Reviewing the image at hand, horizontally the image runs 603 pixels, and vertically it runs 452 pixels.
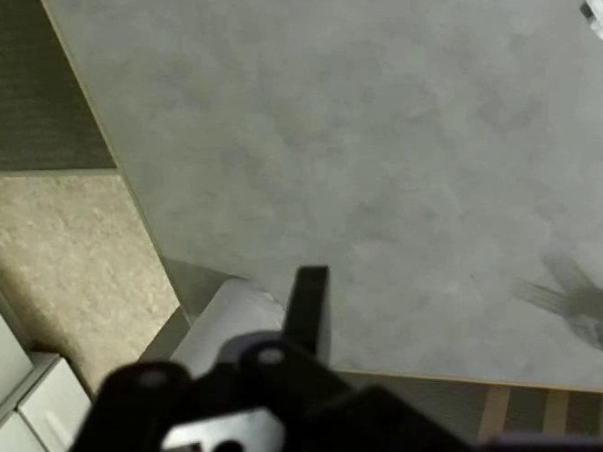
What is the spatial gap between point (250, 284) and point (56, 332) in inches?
68.90

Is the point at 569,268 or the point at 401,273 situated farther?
the point at 401,273

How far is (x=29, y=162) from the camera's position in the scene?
1.92 m

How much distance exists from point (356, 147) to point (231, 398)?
1.794 ft

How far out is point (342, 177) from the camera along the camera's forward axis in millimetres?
676

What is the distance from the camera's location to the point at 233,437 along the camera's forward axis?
0.12m

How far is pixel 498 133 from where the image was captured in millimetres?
581

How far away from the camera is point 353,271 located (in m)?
0.75

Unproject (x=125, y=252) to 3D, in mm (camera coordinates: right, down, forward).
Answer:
(-494, 76, 1991)

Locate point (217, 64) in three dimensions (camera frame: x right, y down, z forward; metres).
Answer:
(-0.078, -0.154, 0.651)

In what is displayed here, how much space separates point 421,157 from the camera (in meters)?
0.63

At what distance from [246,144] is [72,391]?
6.756 ft

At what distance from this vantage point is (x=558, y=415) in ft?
2.39

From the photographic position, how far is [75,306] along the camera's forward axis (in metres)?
2.25

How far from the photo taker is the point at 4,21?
1.66 m

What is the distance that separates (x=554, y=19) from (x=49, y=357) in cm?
232.4

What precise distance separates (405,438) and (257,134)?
2.001 ft

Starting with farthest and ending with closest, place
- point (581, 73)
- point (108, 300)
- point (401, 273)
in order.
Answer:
point (108, 300)
point (401, 273)
point (581, 73)

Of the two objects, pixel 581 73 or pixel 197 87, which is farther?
pixel 197 87

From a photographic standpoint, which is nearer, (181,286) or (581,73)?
(581,73)

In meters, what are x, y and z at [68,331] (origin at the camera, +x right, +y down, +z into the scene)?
(-0.763, 0.351, 2.349)

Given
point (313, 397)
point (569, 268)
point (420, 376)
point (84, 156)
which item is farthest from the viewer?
point (84, 156)

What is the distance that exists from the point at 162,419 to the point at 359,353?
736 millimetres
